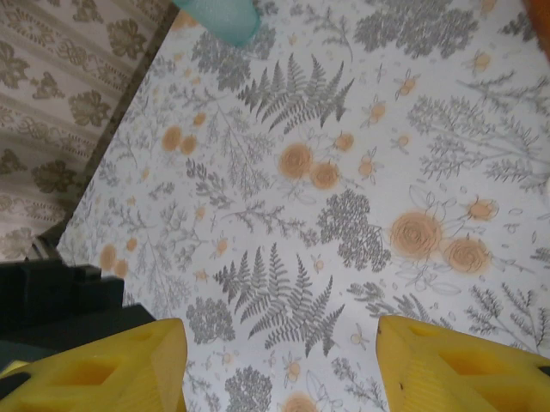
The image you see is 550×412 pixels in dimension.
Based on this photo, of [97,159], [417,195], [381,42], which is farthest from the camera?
[97,159]

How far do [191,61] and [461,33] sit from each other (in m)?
0.368

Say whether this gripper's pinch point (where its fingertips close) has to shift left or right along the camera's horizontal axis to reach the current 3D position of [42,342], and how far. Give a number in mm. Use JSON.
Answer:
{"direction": "left", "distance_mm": 82}

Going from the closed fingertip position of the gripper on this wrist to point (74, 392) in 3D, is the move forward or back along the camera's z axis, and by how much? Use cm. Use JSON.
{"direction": "back", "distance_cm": 3.5}

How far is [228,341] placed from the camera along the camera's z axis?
36.0 centimetres

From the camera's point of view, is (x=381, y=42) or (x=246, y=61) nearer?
(x=381, y=42)

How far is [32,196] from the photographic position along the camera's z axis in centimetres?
59.6

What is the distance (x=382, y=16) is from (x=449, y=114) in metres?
0.139

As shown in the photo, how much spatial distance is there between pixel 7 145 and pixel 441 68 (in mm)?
635

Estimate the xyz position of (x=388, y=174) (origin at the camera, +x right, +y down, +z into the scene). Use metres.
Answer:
(0.104, -0.029, 0.312)

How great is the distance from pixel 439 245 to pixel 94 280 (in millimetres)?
251

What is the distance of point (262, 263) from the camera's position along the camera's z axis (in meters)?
0.360

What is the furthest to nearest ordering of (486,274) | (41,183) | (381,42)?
(41,183), (381,42), (486,274)

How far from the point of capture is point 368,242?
1.008ft

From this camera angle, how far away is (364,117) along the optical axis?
338 mm

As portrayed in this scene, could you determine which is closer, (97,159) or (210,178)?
(210,178)

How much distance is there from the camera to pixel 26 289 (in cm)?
13.8

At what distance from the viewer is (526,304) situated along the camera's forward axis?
238mm

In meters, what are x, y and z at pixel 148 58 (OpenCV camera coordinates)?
(-0.247, -0.281, 0.636)

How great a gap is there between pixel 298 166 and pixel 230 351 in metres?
0.211

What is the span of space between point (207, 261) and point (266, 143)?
0.156 m

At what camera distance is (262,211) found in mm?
376

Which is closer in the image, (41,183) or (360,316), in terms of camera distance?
(360,316)

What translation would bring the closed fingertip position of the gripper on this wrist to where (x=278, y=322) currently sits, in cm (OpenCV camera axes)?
(0.0, 8.1, 24.1)

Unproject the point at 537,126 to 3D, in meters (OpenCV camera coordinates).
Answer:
(0.203, -0.062, 0.259)

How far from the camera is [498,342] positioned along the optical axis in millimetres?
241

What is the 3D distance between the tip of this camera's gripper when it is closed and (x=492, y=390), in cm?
5.1
